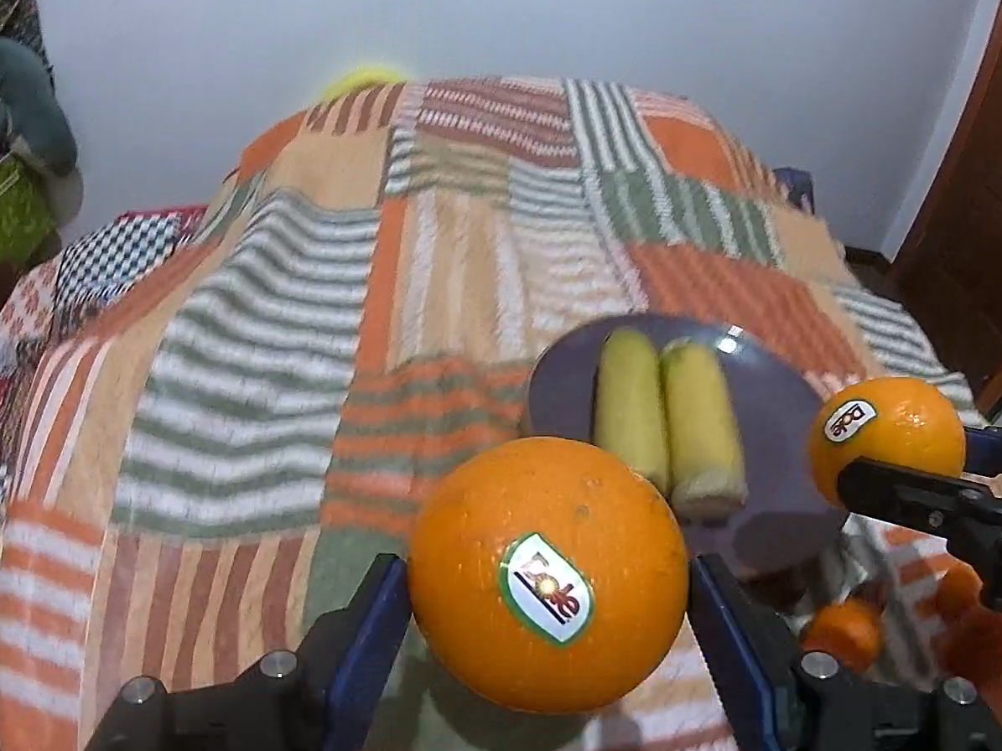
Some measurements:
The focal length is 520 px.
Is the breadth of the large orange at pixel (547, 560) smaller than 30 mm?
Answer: no
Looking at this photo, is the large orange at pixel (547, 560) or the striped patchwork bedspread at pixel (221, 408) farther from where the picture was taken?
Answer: The striped patchwork bedspread, it's more distant.
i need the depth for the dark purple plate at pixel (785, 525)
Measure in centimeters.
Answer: 24.1 cm.
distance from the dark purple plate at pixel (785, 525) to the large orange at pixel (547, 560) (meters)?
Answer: It comes to 0.190 m.
